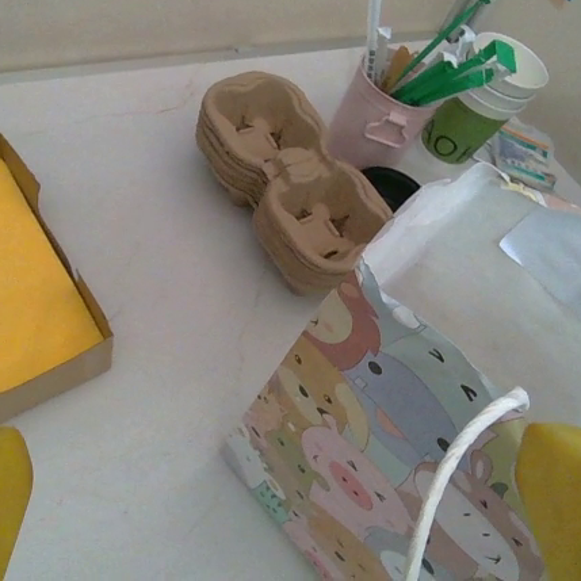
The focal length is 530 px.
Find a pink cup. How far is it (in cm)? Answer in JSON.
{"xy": [373, 127], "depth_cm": 52.9}
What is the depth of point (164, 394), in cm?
40.7
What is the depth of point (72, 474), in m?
0.359
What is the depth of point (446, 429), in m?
0.190
